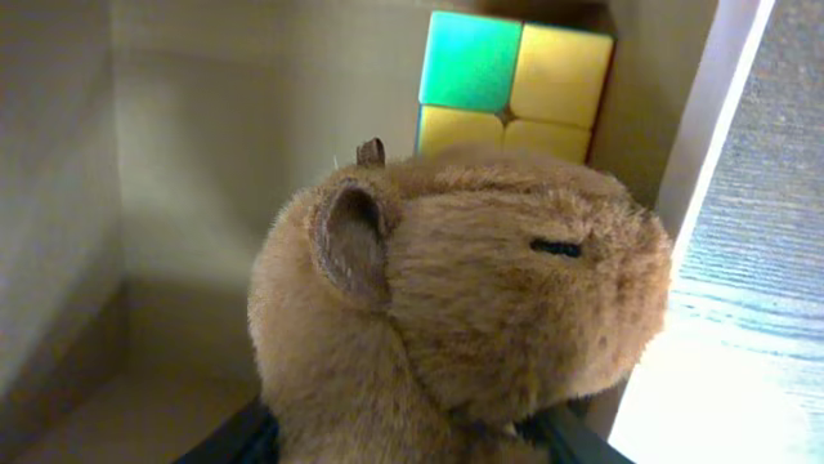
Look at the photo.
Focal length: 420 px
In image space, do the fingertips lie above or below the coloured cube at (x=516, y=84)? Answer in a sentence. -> In the photo, the fingertips are below the coloured cube at (x=516, y=84).
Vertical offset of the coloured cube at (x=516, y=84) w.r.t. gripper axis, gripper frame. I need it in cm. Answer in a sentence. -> To line the gripper up with the coloured cube at (x=516, y=84) in its own frame, it must move 6.0 cm up.
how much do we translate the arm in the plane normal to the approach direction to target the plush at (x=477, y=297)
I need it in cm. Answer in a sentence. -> In the wrist camera view, aligning the jaws with the plush at (x=477, y=297) takes a move of 1.1 cm to the right and 3.4 cm up.
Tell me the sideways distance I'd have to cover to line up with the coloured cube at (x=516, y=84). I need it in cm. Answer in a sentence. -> The horizontal offset in the image from the tool tip to the coloured cube at (x=516, y=84) is 3.0 cm to the right.
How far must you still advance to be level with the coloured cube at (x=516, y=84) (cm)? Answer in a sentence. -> Looking down the gripper's axis, the fingertips are behind the coloured cube at (x=516, y=84) by 5.0 cm.
